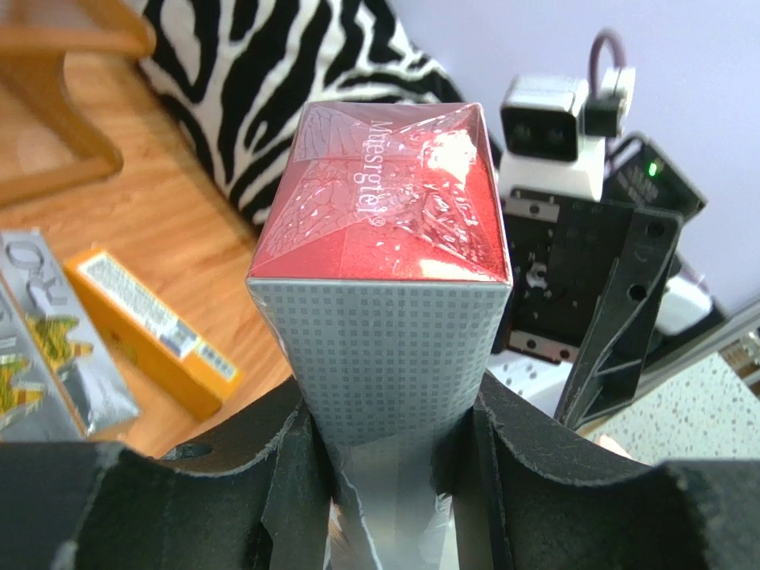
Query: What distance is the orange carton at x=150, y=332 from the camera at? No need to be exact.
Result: 45 centimeters.
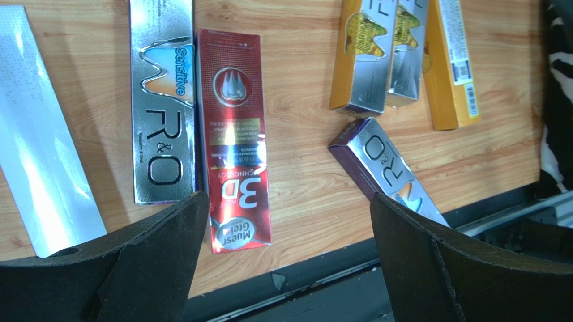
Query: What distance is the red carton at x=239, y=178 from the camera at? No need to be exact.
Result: 26 centimeters.
